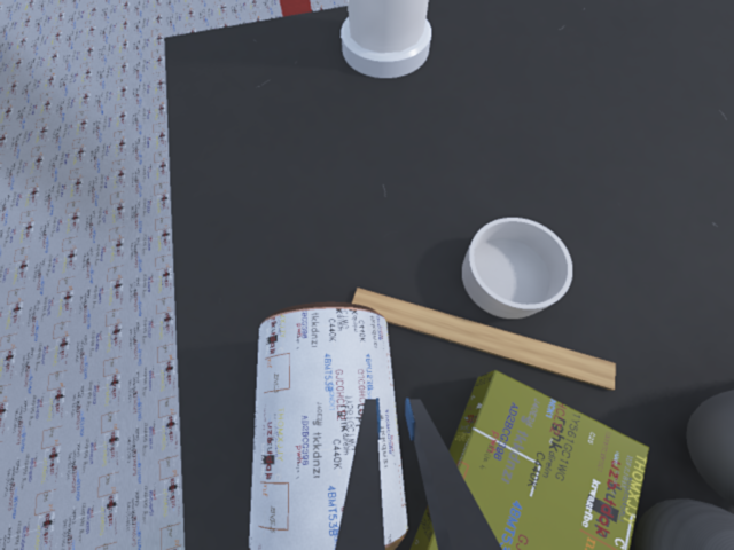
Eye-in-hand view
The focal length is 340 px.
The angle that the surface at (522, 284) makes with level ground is 0°.
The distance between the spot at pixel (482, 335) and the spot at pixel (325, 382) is 4.9 inches.
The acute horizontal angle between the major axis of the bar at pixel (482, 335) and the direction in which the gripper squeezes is 17°.
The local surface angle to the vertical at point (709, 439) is 2°.
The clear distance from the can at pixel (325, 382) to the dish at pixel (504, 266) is 2.7 inches.
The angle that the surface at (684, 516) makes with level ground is 70°.
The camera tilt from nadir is 23°.
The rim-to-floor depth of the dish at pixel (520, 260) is 0.9 inches.
